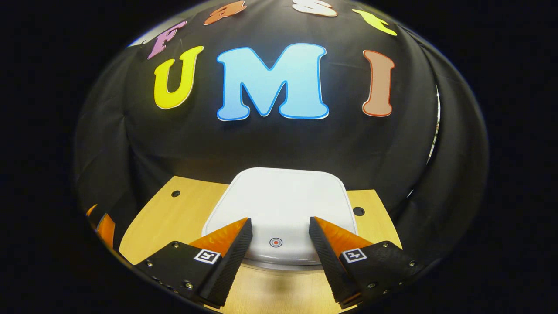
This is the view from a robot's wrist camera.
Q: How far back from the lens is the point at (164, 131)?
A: 0.467 m
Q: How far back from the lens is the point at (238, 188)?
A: 0.231 m
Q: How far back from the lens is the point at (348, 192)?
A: 0.601 m
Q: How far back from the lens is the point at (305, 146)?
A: 0.459 m
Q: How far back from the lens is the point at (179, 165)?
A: 0.584 m
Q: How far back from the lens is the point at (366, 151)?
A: 0.469 m
